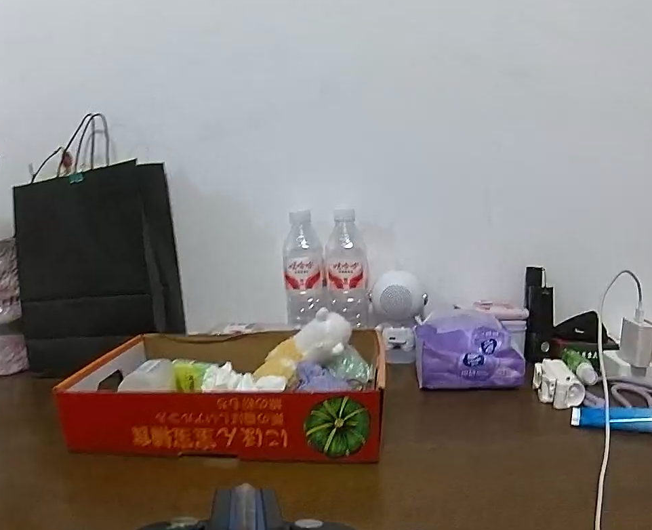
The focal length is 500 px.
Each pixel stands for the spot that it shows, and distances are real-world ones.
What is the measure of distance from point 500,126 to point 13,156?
0.863m

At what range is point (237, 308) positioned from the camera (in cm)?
82.6

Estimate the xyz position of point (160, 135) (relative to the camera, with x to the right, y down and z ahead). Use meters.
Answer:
(-0.267, -0.228, 0.801)

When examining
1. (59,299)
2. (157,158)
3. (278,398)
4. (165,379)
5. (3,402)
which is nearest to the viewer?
(278,398)

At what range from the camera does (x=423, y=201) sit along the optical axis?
790 millimetres

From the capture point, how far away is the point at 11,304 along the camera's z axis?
73.8 centimetres

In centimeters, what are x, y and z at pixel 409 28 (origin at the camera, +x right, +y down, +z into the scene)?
(14.6, -39.2, 75.9)

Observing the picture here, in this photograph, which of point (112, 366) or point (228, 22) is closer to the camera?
point (112, 366)

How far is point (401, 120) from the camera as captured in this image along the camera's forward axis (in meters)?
0.778

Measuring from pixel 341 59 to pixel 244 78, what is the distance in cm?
15.8

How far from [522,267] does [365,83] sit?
1.254 ft

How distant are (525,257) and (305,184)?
0.373 m

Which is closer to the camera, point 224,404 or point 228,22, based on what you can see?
point 224,404

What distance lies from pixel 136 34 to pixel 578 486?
0.903 meters

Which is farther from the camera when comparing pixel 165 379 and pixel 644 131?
pixel 644 131

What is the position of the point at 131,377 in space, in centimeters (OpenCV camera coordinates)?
(-20.8, 11.7, 50.0)

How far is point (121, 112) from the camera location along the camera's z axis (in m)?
0.800

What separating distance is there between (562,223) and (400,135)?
0.298m

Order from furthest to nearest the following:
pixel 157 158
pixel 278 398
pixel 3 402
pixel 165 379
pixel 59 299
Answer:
pixel 157 158 → pixel 59 299 → pixel 3 402 → pixel 165 379 → pixel 278 398

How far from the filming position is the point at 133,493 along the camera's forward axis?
377 millimetres

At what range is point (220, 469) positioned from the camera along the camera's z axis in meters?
0.423

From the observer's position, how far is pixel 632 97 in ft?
2.432

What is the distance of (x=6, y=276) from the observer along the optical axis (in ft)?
2.414
